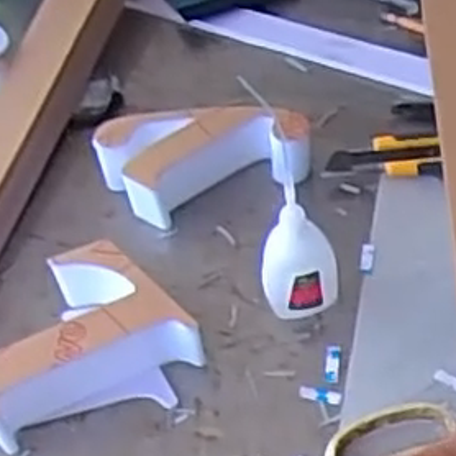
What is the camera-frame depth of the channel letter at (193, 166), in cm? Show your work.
Opposite edges: (100, 172), (311, 151)
Physical size parallel to the image plane ≈ 14.2 cm
Size in pixels = √((311 − 100)² + (172 − 151)²) = 212 px
Focal length ≈ 1030 px
Distance from the camera = focal length × physical size / size in pixels = 1030 × 14.2 / 212 = 69.0 cm
